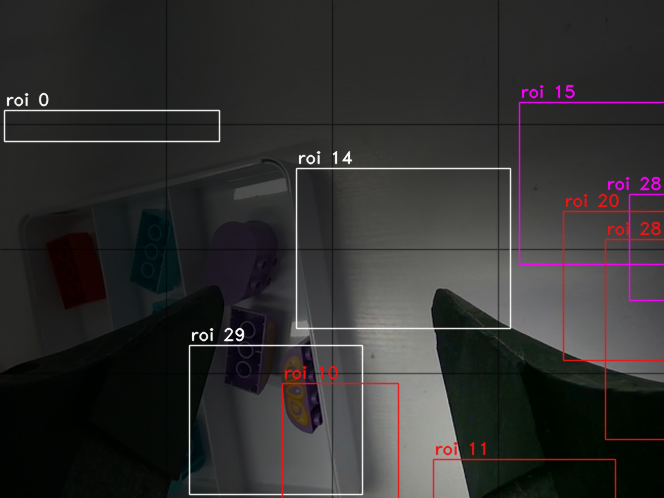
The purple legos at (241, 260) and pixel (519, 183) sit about 197 mm from each other.
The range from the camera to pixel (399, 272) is 294 mm.
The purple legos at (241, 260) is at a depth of 293 mm.
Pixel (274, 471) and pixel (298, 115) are 290 mm apart.
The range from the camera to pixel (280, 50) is 308 mm.
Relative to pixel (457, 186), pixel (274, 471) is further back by 62 mm.
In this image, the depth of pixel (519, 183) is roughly 264 mm.
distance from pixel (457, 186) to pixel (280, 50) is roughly 168 mm
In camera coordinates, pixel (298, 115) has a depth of 308 mm.
